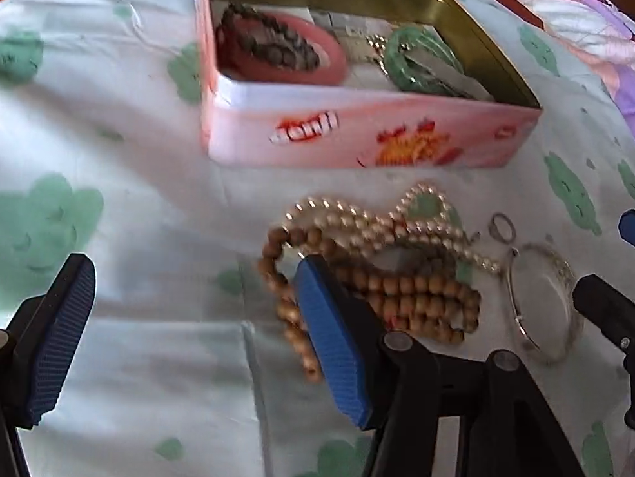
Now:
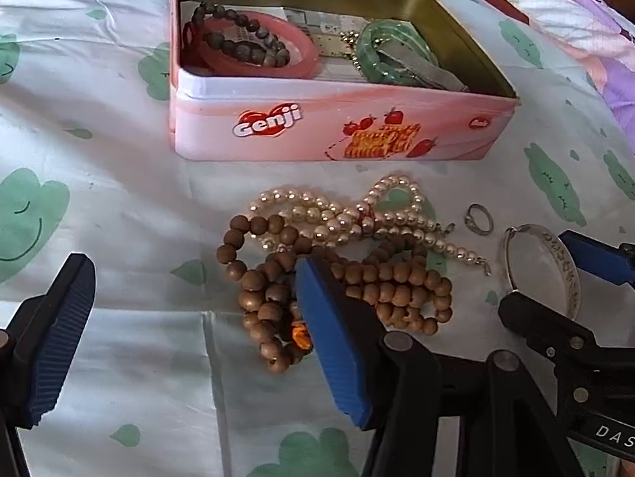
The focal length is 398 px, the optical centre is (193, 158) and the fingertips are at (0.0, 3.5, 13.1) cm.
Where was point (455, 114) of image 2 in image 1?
[482, 124]
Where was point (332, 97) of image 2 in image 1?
[366, 106]
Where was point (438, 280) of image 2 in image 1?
[468, 292]
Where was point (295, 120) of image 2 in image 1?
[331, 128]
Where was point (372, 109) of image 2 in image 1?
[405, 118]
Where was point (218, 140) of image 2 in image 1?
[254, 147]
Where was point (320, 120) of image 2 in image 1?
[354, 128]
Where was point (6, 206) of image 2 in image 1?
[37, 213]
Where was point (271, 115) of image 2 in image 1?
[308, 122]
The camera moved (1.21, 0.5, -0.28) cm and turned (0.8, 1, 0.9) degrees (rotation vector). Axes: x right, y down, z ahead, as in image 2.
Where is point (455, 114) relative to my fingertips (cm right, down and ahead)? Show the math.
Same point in image 1: (482, 124)
Lens distortion: too large to triangulate
Depth ≈ 16.8 cm
Right of the camera ≈ 13.2 cm
Down from the camera ≈ -2.2 cm
Offset = (right, down, depth) - fingertips = (13.2, -2.2, 16.8) - (0.0, 3.5, 13.1) = (13.2, -5.7, 3.7) cm
Between the fingers? no
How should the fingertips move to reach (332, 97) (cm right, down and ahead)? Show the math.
Same point in image 1: (366, 106)
Lens distortion: too large to triangulate
Depth ≈ 16.0 cm
Right of the camera ≈ 5.9 cm
Down from the camera ≈ -2.6 cm
Offset = (right, down, depth) - fingertips = (5.9, -2.6, 16.0) - (0.0, 3.5, 13.1) = (5.9, -6.1, 2.9) cm
Between the fingers? no
